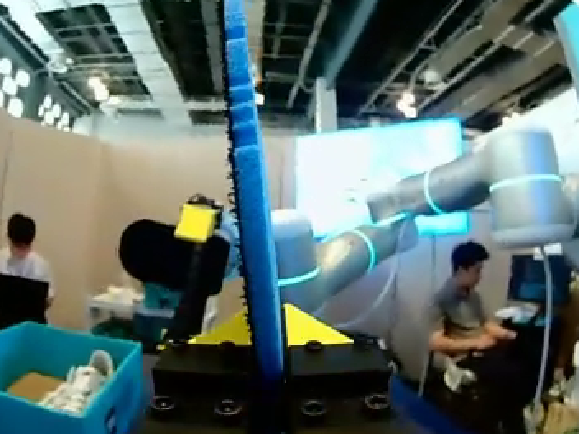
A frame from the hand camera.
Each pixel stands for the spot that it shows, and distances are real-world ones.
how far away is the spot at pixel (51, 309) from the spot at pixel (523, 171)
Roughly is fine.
They're about 285 cm apart.
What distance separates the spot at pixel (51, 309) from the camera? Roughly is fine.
Roughly 214 cm.
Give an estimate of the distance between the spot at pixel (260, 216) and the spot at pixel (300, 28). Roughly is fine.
660 cm
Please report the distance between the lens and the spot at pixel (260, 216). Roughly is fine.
Close to 8 cm.
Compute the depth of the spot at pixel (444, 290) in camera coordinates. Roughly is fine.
195 cm or so.
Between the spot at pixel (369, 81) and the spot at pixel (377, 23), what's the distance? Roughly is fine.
About 155 cm.
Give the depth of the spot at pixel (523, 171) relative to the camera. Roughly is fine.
Close to 40 cm.
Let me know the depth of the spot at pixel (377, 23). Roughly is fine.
The depth is 537 cm.
